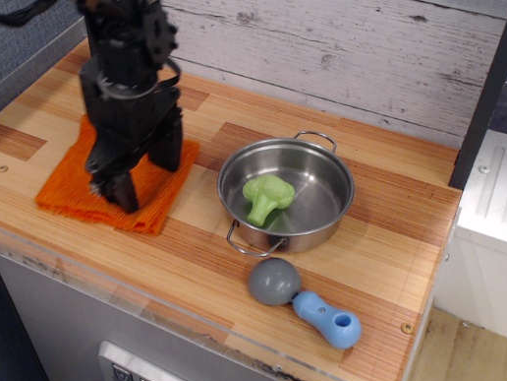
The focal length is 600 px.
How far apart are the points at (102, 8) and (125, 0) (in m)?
0.01
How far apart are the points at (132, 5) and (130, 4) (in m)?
0.003
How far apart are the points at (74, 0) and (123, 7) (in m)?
0.03
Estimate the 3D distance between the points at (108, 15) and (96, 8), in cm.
1.1
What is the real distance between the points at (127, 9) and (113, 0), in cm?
2.0
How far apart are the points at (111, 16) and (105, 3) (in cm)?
2.6
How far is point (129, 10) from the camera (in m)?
0.34
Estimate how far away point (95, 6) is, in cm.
33.0
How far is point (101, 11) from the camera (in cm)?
33.8
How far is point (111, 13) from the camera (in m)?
0.34
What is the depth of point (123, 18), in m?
0.34
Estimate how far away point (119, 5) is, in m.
0.32
